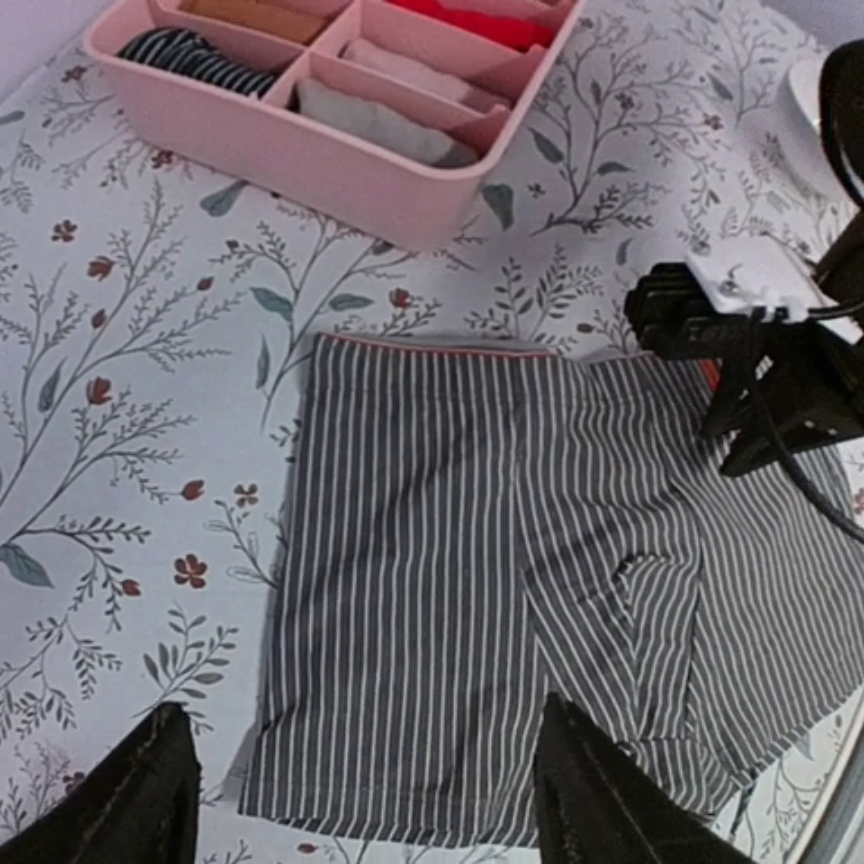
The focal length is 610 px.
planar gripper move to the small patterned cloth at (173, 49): Left: 0.108 m, then up: 0.151 m
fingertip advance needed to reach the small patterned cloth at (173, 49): 0.285 m
